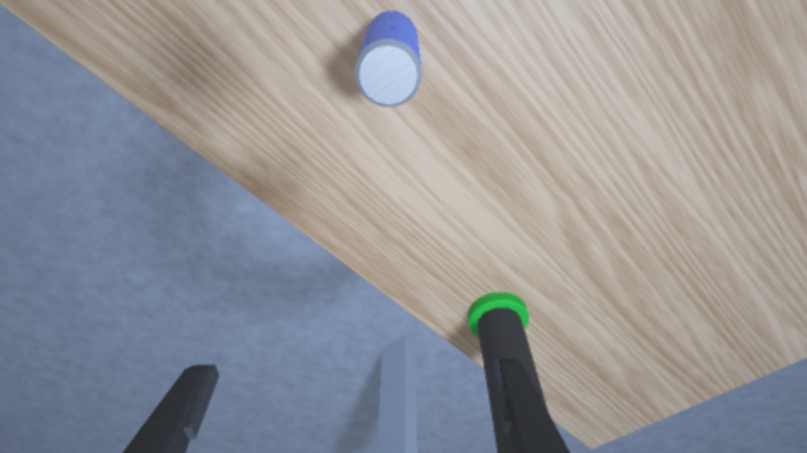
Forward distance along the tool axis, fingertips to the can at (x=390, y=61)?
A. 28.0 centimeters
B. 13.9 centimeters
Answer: A
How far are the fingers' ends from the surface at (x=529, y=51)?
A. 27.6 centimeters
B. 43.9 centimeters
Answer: B
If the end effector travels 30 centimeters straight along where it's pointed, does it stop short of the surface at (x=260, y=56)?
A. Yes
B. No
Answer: A
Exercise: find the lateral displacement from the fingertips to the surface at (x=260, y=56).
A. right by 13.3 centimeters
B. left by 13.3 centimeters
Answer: B
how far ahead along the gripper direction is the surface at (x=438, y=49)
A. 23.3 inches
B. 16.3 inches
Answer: B
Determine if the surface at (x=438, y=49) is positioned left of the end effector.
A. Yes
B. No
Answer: B
